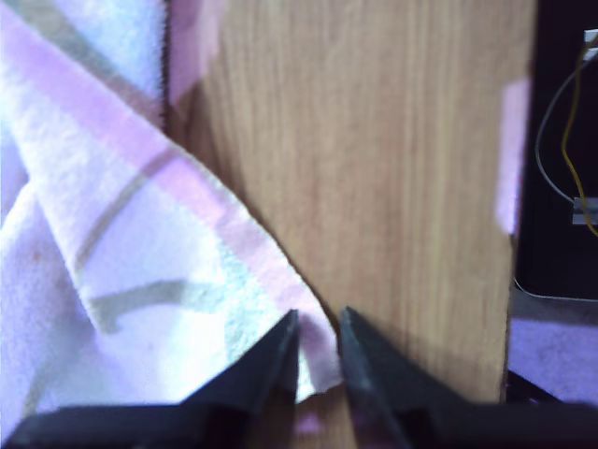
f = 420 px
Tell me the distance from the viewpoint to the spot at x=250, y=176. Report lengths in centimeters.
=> 13.6
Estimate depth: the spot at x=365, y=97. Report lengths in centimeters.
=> 11.8
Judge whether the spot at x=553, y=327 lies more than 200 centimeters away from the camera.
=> no
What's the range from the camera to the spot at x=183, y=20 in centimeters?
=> 13.3
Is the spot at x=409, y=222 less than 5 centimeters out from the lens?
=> no
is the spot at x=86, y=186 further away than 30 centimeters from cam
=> no
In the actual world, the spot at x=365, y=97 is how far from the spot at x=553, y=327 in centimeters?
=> 84.1
